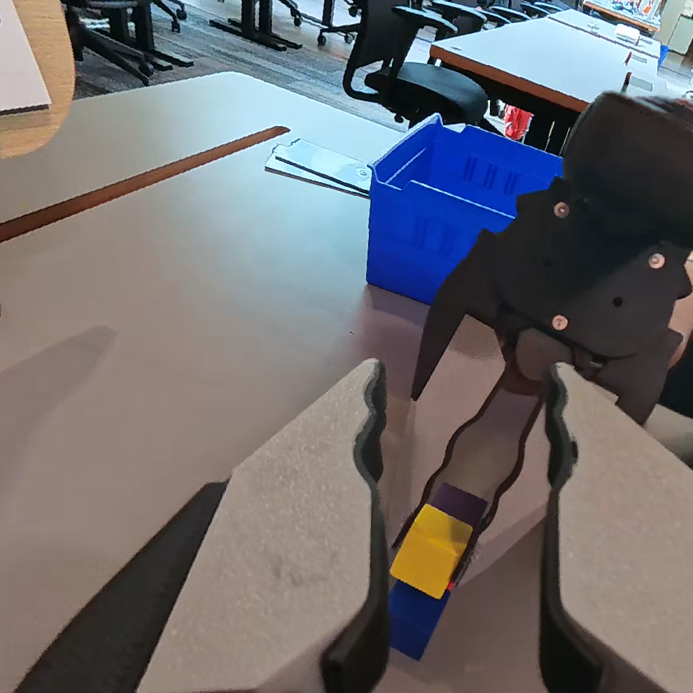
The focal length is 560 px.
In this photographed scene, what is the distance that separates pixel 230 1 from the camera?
17.061 feet

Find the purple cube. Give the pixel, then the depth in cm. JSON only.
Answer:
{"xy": [462, 502], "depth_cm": 25.0}

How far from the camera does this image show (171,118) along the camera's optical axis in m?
0.751

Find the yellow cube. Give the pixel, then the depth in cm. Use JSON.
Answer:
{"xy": [429, 549], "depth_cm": 22.4}

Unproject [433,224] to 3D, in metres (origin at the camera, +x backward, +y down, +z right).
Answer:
(-0.453, -0.094, 0.076)

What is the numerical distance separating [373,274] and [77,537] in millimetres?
306

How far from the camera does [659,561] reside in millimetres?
68

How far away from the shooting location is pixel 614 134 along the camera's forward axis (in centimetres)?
12.9

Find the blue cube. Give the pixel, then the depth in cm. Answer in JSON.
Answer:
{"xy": [414, 619], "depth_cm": 23.4}

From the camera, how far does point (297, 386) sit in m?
0.391

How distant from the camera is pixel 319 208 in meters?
0.627

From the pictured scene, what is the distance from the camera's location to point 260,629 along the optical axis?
2.73 inches

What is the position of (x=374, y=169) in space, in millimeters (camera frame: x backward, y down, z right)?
(-460, -133, 31)

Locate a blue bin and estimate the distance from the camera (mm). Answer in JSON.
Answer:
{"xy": [429, 218], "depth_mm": 452}

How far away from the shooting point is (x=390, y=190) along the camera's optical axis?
452 mm
